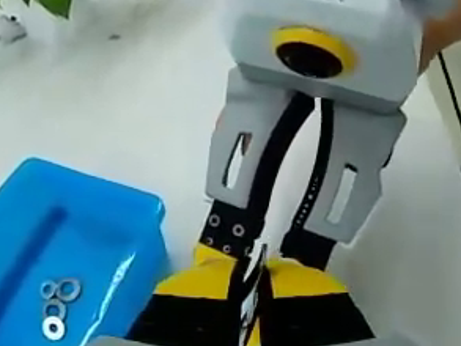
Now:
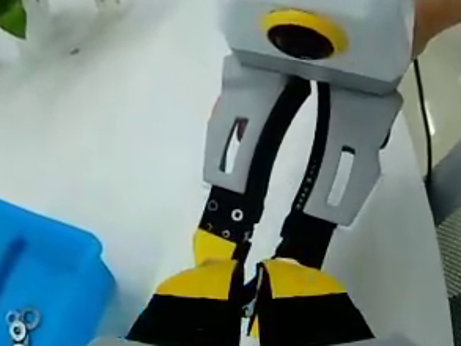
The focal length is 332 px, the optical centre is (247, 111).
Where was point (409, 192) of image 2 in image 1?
[444, 182]
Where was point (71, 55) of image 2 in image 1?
[110, 40]
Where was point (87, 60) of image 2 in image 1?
[126, 46]
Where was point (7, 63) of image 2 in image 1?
[43, 44]
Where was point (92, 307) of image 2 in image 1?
[144, 276]
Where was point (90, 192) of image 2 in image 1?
[138, 166]
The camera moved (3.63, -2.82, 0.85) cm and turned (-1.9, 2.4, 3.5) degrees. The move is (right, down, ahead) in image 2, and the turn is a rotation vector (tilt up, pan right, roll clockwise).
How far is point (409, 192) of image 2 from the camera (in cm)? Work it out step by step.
Match in image 1: (444, 182)
Lens distortion: too large to triangulate
Estimated depth ~ 26.7 cm
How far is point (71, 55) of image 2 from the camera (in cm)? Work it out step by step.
Match in image 1: (110, 40)
Lens distortion: too large to triangulate
Estimated depth ~ 48.9 cm
